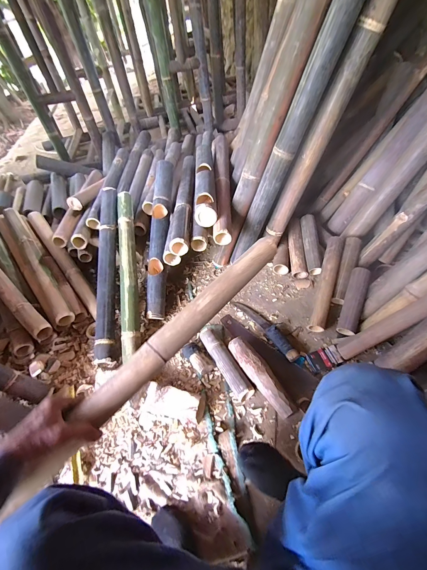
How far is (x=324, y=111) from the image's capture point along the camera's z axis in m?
0.712

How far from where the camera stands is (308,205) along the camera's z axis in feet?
3.545

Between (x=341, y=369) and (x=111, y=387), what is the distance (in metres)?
0.338

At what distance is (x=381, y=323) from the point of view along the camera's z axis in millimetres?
737

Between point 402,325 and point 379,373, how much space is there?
1.766 feet

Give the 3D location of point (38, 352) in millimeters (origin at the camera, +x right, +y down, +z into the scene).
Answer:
(-581, 224, 866)

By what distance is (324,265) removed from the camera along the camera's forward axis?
3.009ft

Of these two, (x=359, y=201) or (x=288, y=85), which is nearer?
(x=288, y=85)

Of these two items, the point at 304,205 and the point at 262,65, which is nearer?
the point at 262,65

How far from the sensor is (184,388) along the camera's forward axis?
0.773m

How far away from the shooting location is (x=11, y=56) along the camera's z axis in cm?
125.0

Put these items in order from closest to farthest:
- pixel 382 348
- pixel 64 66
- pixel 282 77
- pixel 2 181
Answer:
pixel 282 77
pixel 382 348
pixel 64 66
pixel 2 181

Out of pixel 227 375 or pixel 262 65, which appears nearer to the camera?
pixel 227 375

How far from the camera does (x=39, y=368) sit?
2.786 ft

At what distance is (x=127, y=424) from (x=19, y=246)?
2.615 feet

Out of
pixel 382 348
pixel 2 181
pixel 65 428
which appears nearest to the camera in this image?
pixel 65 428

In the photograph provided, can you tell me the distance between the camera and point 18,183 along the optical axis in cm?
164.1

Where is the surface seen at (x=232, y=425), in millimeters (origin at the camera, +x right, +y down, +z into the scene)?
(52, 377, 704)

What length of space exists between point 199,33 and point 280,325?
1.687 meters

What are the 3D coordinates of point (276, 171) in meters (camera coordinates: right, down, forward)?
(0.189, -0.341, 0.784)

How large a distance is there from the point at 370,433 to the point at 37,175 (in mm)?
2182

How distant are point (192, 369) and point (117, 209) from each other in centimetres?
65.1

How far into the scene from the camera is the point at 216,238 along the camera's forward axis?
84.1 centimetres
